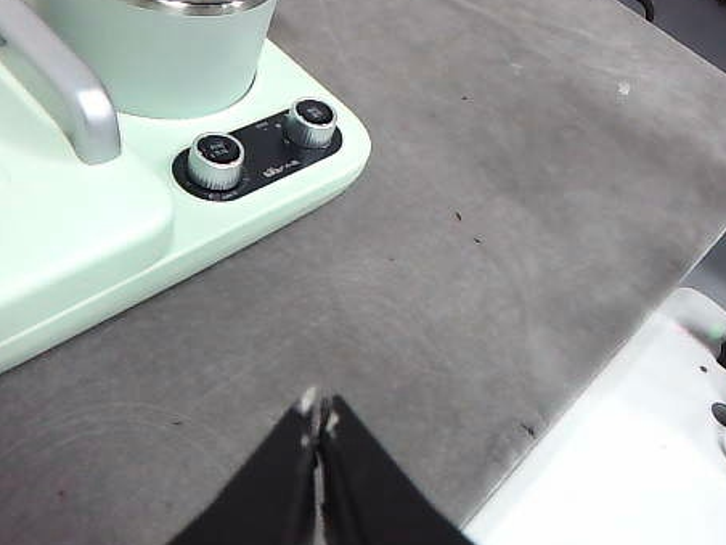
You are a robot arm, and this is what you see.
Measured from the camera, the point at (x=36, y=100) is 39 cm away.
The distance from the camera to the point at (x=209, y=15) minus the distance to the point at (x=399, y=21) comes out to -34 cm.
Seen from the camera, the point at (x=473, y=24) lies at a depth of 79 cm.
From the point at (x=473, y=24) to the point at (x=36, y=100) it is 53 cm.
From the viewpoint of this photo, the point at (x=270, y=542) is 8 cm away.
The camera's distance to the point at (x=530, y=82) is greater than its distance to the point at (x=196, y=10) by 34 cm.
